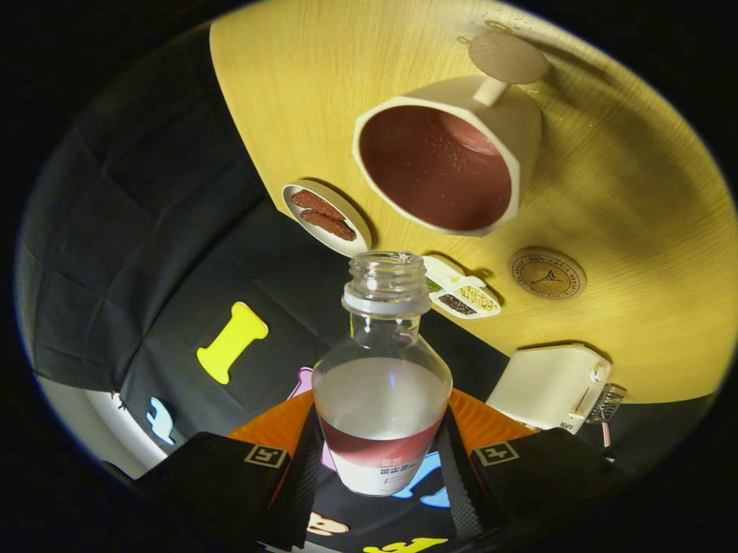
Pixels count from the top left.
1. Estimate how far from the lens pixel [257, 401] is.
0.630 metres.
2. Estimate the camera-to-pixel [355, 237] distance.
0.477 metres.
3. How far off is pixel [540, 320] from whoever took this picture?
0.339 metres.
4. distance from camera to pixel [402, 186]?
0.144 metres.
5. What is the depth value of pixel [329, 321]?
0.696 metres.
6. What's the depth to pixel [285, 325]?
0.704 metres.
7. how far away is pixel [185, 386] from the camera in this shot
0.664 metres.
